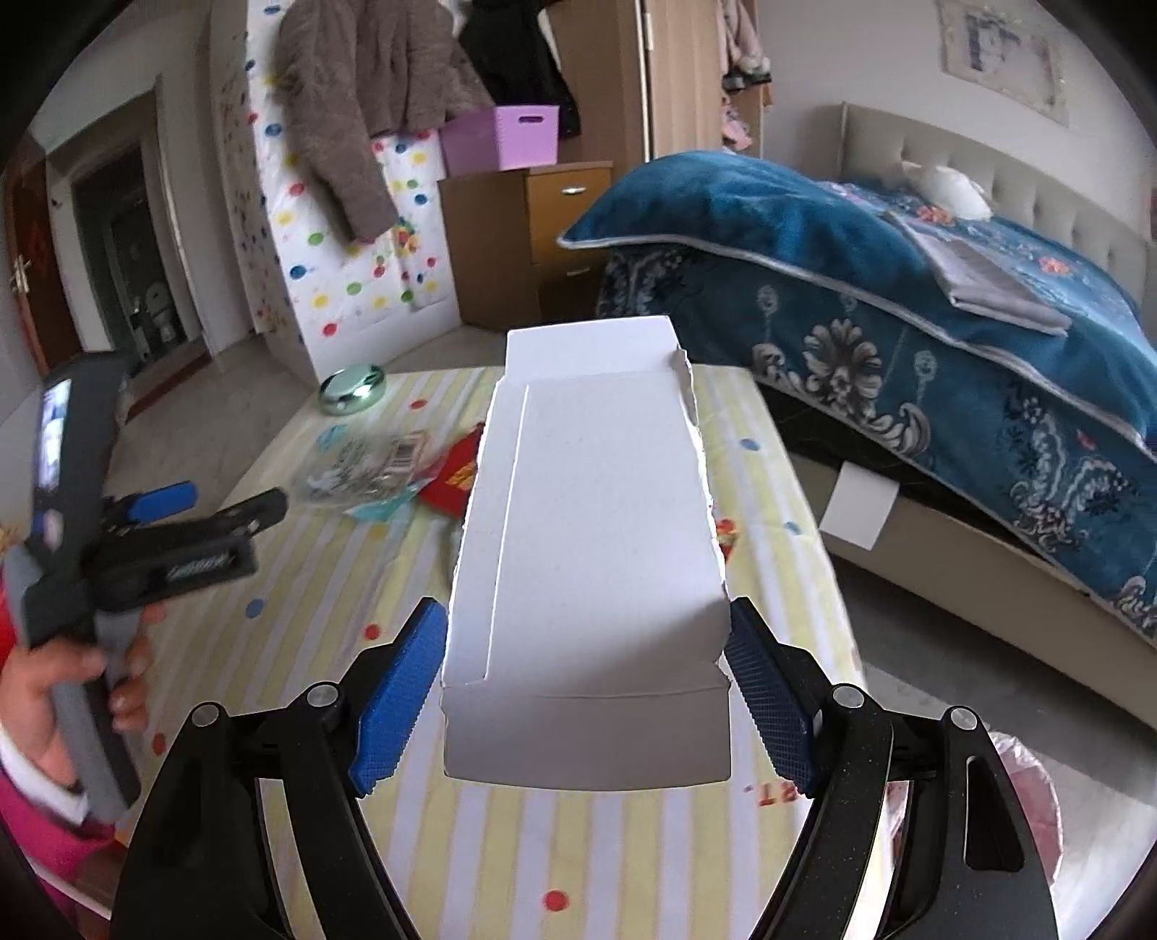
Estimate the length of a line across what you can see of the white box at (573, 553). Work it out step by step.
True size ≈ 7.2 cm
Endpoints: (460, 554), (720, 553)
Size in pixels = √((720 − 460)² + (554 − 553)²) = 260 px
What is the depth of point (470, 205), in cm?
121.8
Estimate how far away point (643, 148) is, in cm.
112.0
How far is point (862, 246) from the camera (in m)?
0.31
